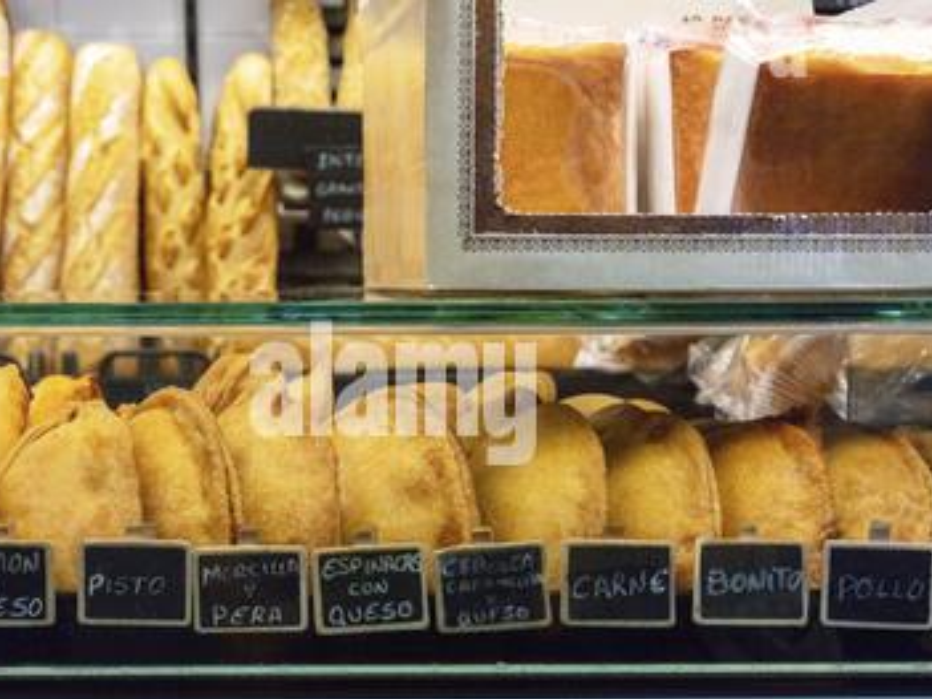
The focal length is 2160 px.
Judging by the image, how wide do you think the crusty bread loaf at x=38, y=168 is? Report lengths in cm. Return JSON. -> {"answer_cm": 6}
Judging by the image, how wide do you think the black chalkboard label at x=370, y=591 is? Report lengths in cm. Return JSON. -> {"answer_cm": 7}
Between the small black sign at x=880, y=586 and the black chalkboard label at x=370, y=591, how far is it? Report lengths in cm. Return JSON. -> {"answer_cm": 34}
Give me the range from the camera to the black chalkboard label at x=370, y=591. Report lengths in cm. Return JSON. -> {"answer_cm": 142}
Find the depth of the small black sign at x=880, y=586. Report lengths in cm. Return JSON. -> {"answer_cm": 143}
